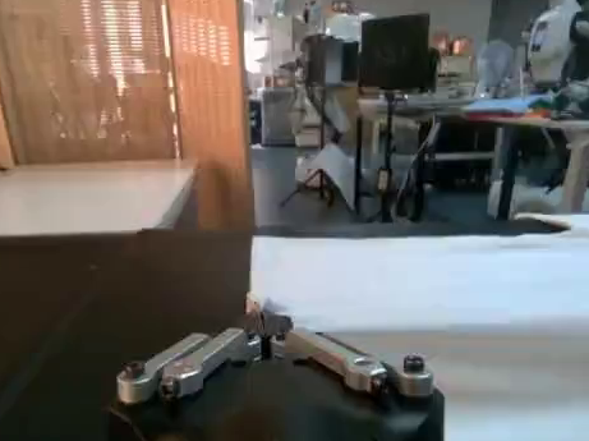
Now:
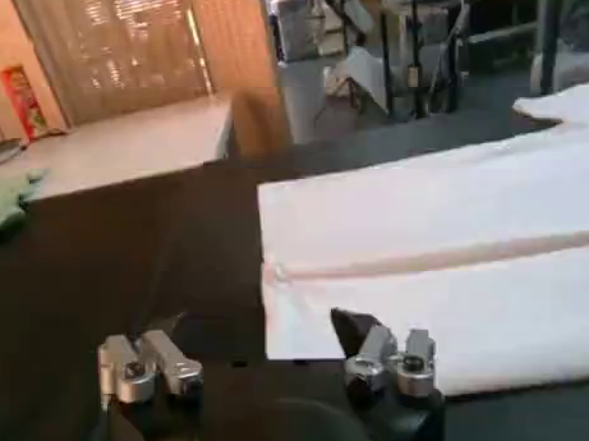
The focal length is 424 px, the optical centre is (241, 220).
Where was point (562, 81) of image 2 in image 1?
[517, 209]
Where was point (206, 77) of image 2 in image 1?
[176, 142]
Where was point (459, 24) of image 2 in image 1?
[429, 140]
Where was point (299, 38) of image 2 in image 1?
[278, 127]
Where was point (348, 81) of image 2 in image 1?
[319, 173]
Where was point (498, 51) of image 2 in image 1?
[460, 172]
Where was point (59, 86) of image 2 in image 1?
[15, 120]
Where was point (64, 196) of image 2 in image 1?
out of view
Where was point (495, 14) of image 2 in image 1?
[459, 138]
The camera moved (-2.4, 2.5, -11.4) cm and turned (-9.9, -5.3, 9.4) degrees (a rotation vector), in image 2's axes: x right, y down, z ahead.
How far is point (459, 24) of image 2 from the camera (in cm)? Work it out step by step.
Match in image 1: (429, 140)
Lens distortion: small
Without the rotation = (429, 140) rotated by (9.9, 5.3, -9.4) degrees = (467, 18)
Disparity in x = 467 - 459 = 8 px, too small to triangulate
Depth: about 202.0 cm
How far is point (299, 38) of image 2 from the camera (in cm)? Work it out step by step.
Match in image 1: (278, 127)
Lens distortion: small
Without the rotation = (278, 127) rotated by (9.9, 5.3, -9.4) degrees = (298, 36)
Disparity in y = 36 - 38 = -2 px, too small to triangulate
Depth: about 606.6 cm
